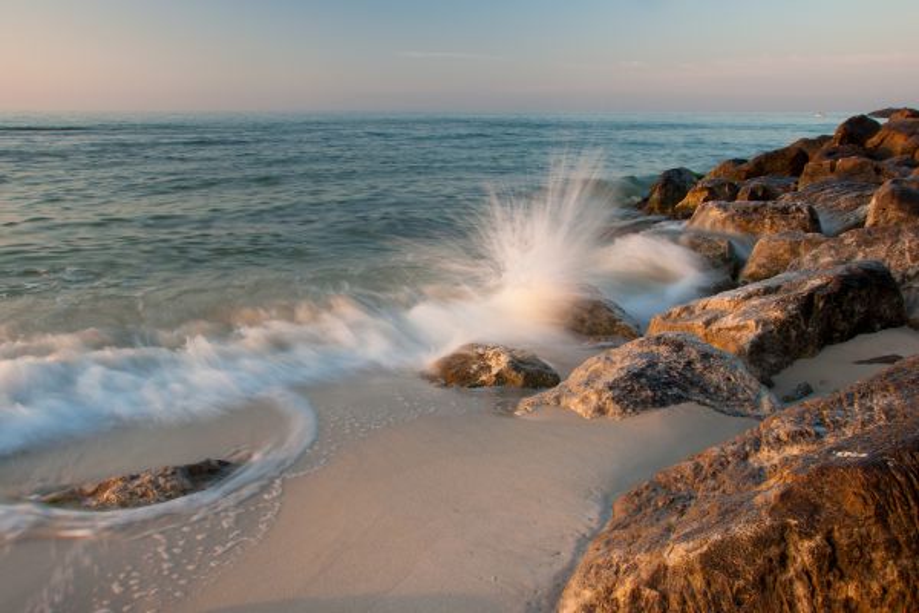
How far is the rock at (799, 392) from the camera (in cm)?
444.9
